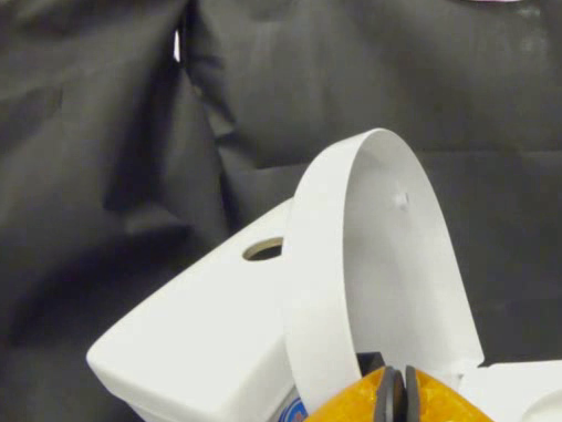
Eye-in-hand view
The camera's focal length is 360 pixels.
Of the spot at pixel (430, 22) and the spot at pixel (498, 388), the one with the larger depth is the spot at pixel (430, 22).
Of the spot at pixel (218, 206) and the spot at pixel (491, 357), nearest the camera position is the spot at pixel (218, 206).
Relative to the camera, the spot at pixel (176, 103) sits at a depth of 19.9 in.
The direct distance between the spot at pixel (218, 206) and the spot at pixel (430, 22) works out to 18.2 in.
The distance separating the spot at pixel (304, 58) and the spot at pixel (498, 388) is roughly 25.3 in.
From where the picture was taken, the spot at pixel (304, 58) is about 21.5 in away.
